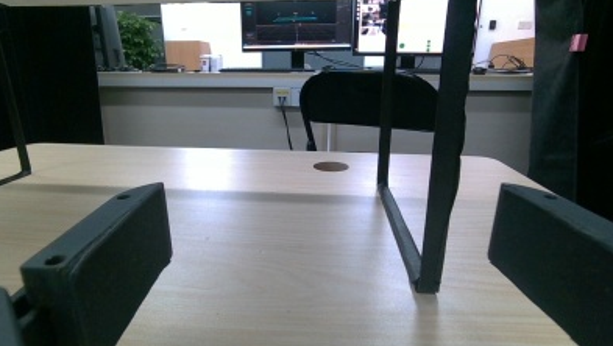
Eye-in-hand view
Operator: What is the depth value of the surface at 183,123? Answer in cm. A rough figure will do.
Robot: around 165 centimetres
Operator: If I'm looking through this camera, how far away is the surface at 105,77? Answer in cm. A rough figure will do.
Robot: around 154 centimetres
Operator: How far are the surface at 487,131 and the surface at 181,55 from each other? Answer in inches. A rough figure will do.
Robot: around 138 inches
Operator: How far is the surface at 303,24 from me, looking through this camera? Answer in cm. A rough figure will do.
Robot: around 183 centimetres
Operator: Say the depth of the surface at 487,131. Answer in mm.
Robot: around 1534 millimetres
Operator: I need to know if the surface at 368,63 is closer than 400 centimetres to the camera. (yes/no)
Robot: yes
